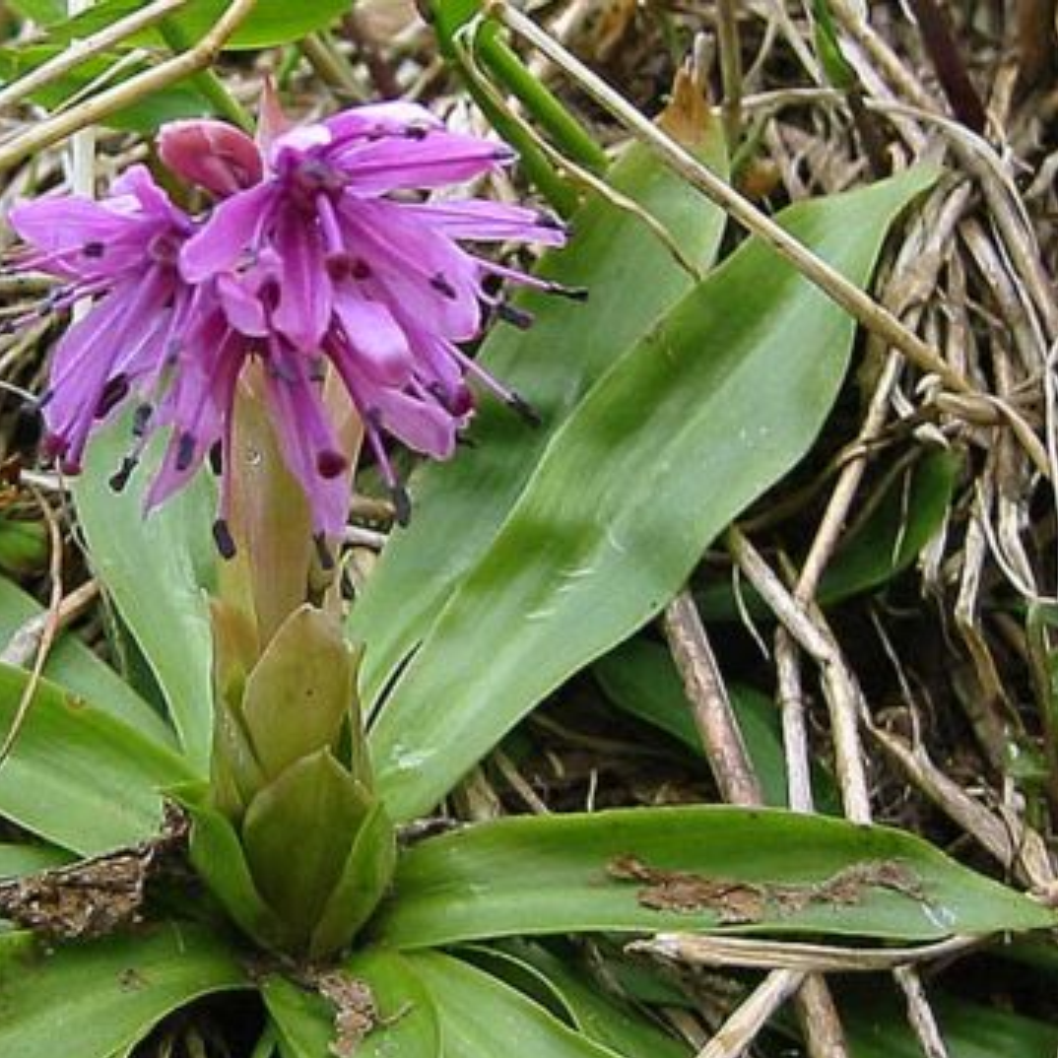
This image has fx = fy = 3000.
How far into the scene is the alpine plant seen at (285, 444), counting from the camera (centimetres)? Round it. approximately 34 cm
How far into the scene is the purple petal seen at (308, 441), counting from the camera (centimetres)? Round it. approximately 34 cm
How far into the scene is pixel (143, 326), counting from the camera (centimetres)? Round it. approximately 34 cm
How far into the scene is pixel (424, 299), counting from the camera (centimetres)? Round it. approximately 33 cm
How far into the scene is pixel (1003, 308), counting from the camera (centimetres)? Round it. approximately 43 cm
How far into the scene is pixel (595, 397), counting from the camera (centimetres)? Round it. approximately 41 cm
